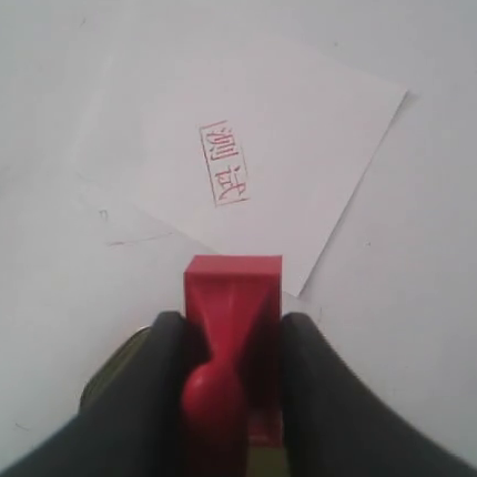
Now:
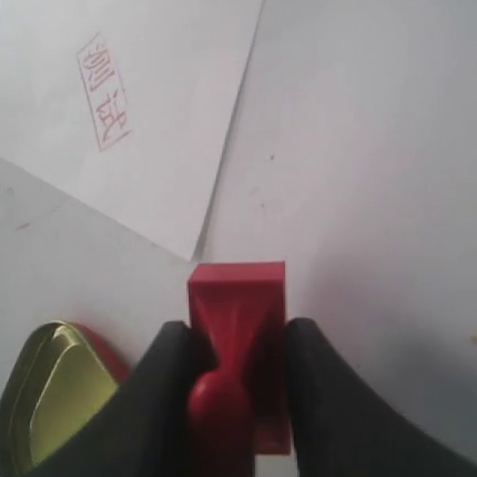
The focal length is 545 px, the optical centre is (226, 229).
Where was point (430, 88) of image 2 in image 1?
[468, 254]
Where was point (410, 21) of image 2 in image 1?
[460, 214]
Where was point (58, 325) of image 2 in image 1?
hidden
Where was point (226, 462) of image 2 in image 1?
moved
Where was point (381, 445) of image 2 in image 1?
on the gripper
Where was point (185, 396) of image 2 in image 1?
on the gripper
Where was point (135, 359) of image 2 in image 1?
on the gripper
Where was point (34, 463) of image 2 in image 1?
on the gripper
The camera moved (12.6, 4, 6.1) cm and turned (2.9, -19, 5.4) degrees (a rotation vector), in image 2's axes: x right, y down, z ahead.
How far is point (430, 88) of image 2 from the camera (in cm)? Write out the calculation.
Same point in image 1: (468, 254)
Lens distortion: small
Corrected for the turn = (468, 254) rotated by (-2.9, 19, -5.4) degrees = (738, 253)
Disparity in x = 738 - 430 = 308 px
Pixels from centre = 738 - 226 = 512 px
Depth = (focal length * move right - pixels from centre * move ahead) / disparity = (545 * 12.6 - 512 * 6.1) / 308 = (6867 - 3123.2) / 308 = 3743.8 / 308 = 12.2 cm
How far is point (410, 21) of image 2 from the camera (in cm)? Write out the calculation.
Same point in image 1: (460, 214)
Lens distortion: small
Corrected for the turn = (460, 214) rotated by (-2.9, 19, -5.4) degrees = (718, 204)
Disparity in x = 718 - 410 = 308 px
Pixels from centre = 718 - 226 = 492 px
Depth = (focal length * move right - pixels from centre * move ahead) / disparity = (545 * 12.6 - 492 * 6.1) / 308 = (6867 - 3001.2) / 308 = 3865.8 / 308 = 12.6 cm
